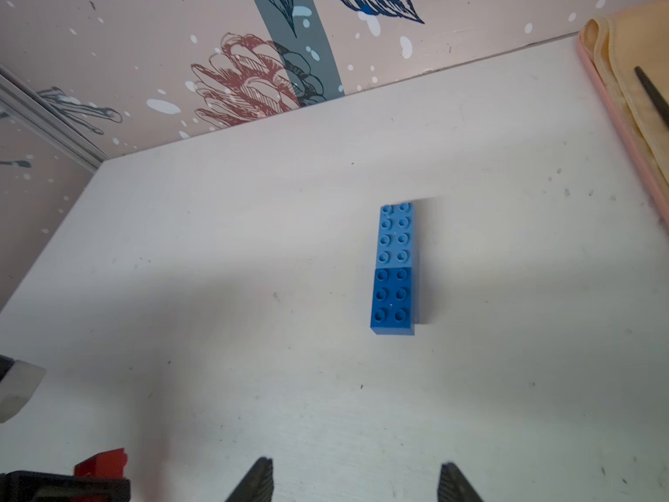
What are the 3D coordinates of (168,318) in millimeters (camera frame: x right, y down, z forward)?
(-186, 72, 348)

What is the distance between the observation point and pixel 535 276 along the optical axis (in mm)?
211

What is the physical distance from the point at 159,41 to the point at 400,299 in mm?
483

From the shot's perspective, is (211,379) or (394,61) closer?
(211,379)

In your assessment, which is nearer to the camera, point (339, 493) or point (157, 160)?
point (339, 493)

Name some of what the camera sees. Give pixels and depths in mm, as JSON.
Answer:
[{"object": "darker blue brick", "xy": [394, 299], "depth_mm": 216}, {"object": "light blue brick", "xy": [397, 234], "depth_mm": 232}]

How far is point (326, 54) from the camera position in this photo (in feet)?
1.272

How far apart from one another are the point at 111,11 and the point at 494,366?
614mm

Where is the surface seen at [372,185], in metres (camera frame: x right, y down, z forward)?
(0.041, -0.063, 0.302)

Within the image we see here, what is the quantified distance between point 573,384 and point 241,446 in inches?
10.23

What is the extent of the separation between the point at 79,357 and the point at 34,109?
0.484 m

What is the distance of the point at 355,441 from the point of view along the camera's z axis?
22.2 centimetres

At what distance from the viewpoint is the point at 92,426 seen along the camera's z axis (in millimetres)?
337

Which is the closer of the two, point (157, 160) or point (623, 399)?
point (623, 399)

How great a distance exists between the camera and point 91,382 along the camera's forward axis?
1.187ft

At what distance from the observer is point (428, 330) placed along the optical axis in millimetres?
228

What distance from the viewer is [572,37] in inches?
10.66

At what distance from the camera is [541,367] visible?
19.0cm
